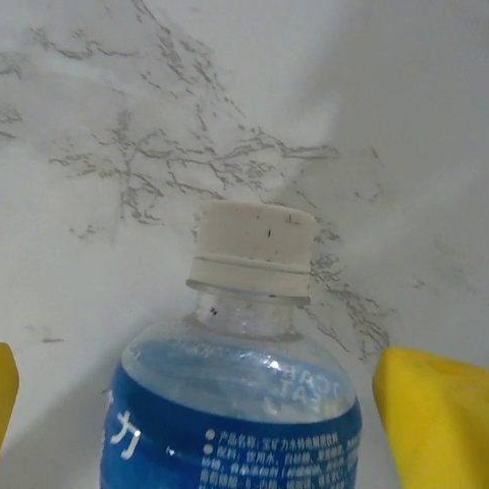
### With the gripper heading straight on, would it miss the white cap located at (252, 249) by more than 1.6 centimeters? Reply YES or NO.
YES.

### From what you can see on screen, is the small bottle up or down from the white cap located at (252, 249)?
Down.

